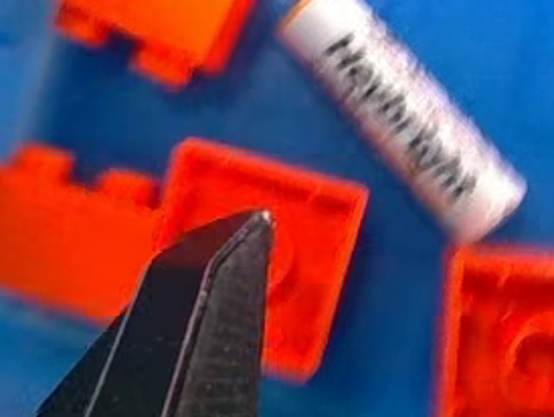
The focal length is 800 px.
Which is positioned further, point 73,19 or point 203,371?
point 73,19

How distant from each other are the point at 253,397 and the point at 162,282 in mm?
18

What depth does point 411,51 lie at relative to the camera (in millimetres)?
140

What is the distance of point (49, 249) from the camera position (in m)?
0.126

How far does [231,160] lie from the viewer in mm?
130

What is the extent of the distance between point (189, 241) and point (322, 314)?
0.149ft

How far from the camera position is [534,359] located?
0.130 m

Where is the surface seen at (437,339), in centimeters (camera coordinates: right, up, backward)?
(2.8, -2.3, -13.9)

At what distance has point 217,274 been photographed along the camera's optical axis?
0.262 feet

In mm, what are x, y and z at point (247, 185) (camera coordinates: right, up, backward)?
(-5, 4, -133)

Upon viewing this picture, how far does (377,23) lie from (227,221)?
0.061 m

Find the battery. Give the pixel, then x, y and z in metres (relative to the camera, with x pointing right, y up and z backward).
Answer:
(401, 106), at (0.022, 0.018, -0.136)

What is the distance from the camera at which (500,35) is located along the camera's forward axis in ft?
0.460

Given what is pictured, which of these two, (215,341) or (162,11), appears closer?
(215,341)

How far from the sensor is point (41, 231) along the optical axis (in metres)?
0.126

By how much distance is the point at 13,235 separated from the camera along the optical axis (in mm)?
126
